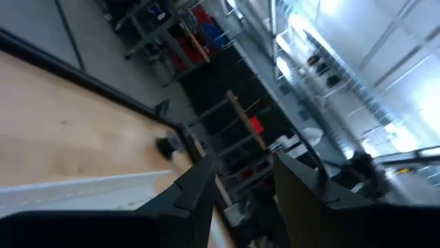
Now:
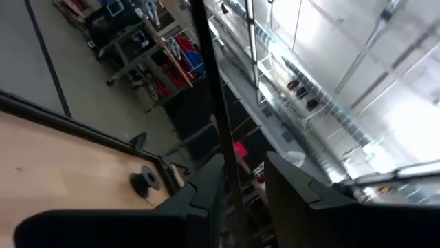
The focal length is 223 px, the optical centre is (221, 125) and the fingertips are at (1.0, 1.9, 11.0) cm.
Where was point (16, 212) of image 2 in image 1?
[60, 159]
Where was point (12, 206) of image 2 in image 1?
[57, 153]
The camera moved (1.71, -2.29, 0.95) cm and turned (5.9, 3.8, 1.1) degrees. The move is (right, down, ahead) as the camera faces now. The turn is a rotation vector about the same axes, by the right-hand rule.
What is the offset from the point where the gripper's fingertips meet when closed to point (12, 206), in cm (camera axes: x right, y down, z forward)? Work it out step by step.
Match in image 1: (57, 153)
Lens distortion: small
Corrected for the turn = (57, 153) rotated by (-5.9, -3.8, -1.1) degrees = (30, 182)
Parallax in y = 182 − 206 = -24 px
Pixels from centre = 182 − 125 = 57 px
Depth = (focal length × move down − pixels from centre × move ahead) ÷ parallax = (223 × (-2.29) − 57 × 0.95) ÷ (-24) = (-510.67 − 54.15) ÷ (-24) = -564.82 ÷ (-24) = 23.5 cm
Right of the camera ≈ -22.2 cm
Down from the camera ≈ 8.5 cm
Offset = (right, down, depth) − fingertips = (-22.2, 8.5, 23.5) − (1.0, 1.9, 11.0) = (-23.2, 6.6, 12.5) cm
Would the fingertips close on that exact spot? no
